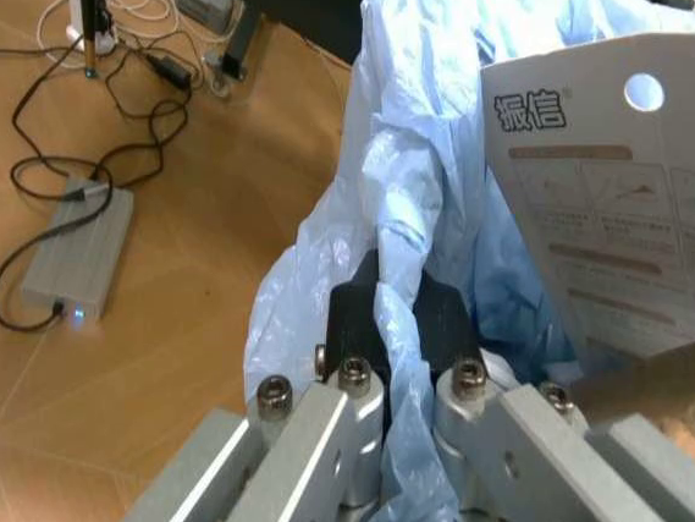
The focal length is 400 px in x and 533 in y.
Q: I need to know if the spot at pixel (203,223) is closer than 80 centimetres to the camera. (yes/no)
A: No.
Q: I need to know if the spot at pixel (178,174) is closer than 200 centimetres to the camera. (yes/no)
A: Yes.
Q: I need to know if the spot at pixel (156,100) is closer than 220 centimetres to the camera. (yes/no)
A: Yes.
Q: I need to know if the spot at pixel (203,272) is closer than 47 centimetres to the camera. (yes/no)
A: No.
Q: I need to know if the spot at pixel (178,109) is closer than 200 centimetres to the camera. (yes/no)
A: Yes.
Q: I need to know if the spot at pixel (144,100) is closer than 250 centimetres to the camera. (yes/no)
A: Yes.
